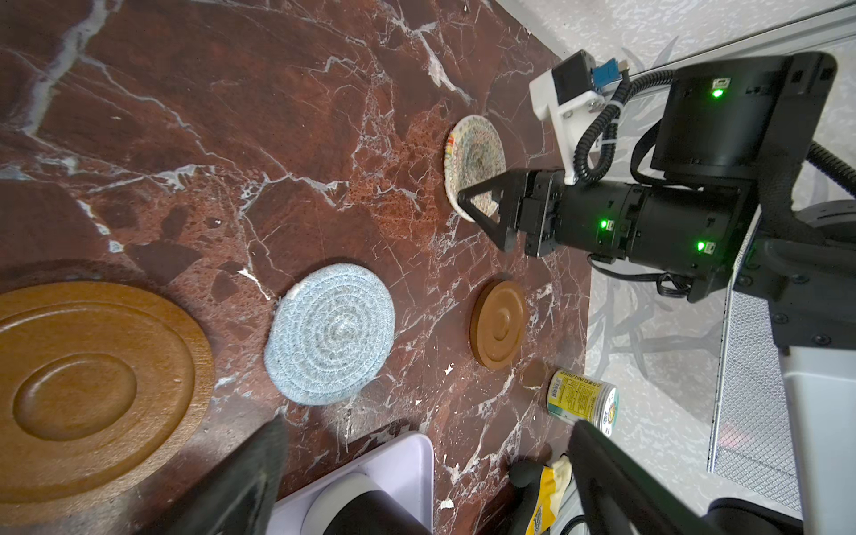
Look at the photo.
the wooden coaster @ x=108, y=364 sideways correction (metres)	left 0.17
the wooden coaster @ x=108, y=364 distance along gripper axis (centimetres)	6
